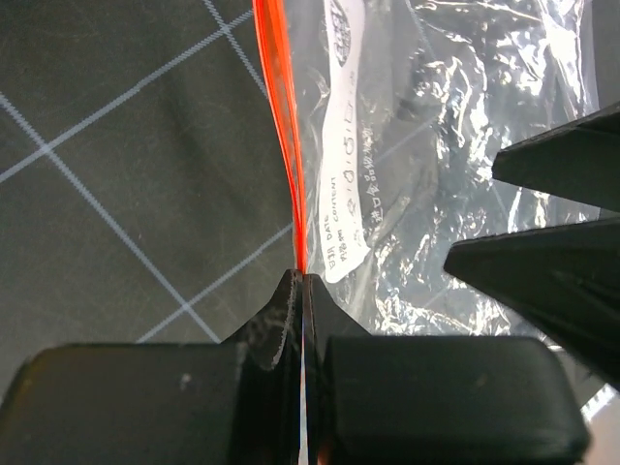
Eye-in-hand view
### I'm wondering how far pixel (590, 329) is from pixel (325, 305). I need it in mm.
81

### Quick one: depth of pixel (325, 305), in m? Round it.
0.11

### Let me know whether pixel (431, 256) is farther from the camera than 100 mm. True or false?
true

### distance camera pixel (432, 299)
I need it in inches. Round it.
11

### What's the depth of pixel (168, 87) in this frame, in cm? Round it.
20

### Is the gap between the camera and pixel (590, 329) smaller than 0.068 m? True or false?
false

